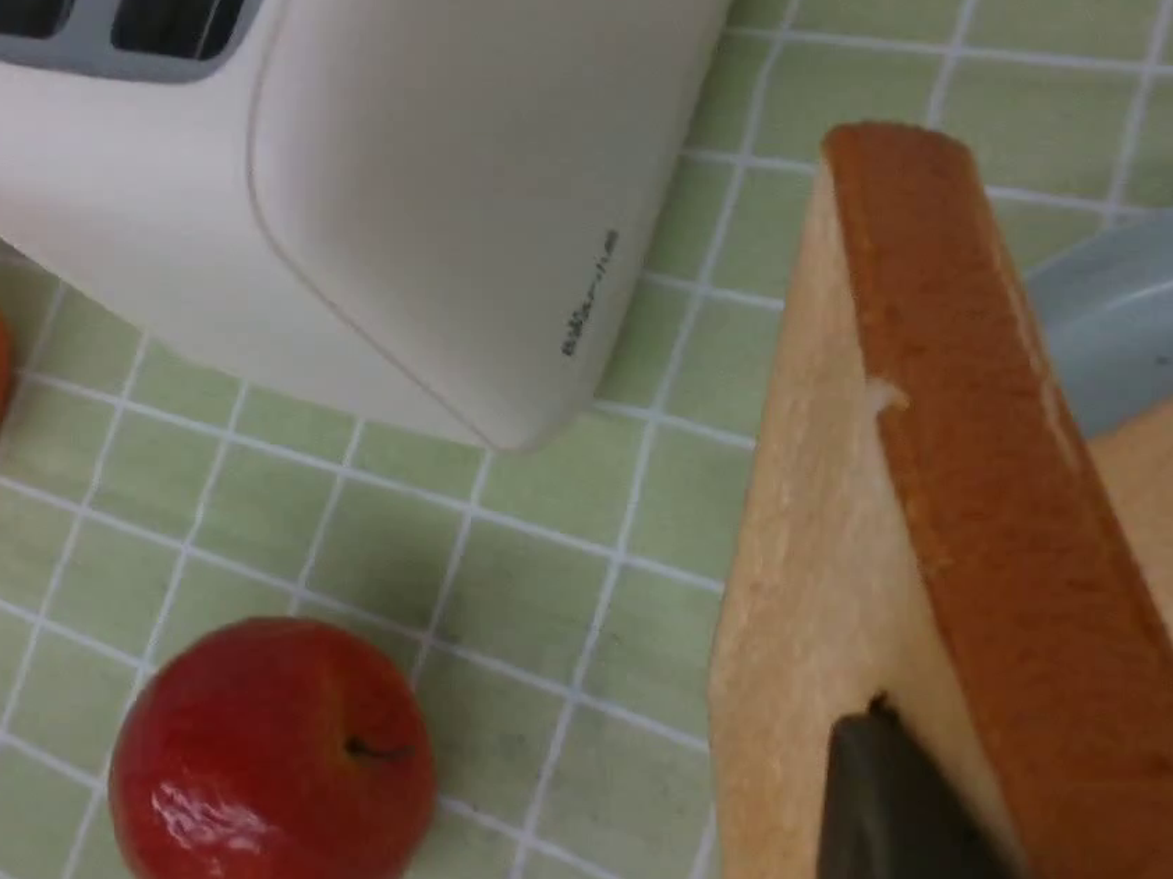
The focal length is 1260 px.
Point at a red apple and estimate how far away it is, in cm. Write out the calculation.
Location: (272, 779)
Opposite edges: (132, 710), (414, 852)
Size in pixels = sqrt((414 - 132)^2 + (852 - 710)^2) = 316 px
Real size ≈ 8.0 cm
Distance = focal length * real size / size in pixels = 1260 * 8.0 / 316 = 31.9 cm
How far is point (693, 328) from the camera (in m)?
0.362
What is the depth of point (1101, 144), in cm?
32.7
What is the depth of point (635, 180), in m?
0.328
